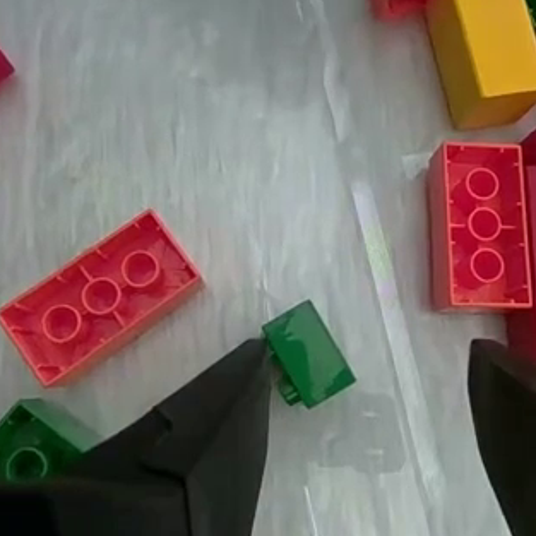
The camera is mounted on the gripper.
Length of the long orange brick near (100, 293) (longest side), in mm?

I'd say 64 mm.

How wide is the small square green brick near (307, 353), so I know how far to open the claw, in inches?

About 0.8 in.

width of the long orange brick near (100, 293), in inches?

About 1.4 in.

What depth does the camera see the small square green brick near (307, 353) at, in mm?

Maybe 184 mm.

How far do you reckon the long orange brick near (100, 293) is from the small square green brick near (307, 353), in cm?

My estimate is 7.7 cm.

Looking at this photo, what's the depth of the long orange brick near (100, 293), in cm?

19.6 cm.

